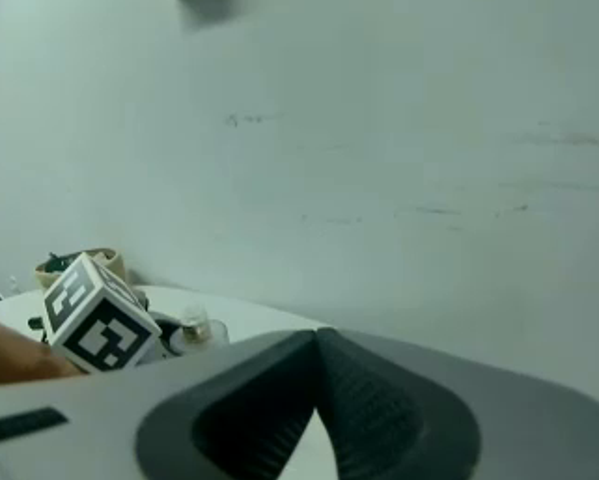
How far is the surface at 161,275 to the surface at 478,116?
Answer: 25.2 inches
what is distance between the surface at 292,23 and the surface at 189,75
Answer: 7.3 inches
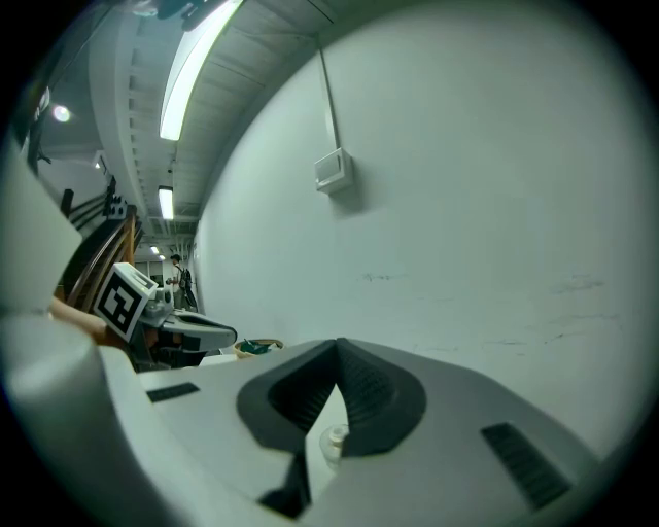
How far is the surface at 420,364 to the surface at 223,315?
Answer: 63.2 inches
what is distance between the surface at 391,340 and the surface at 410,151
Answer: 16.0 inches
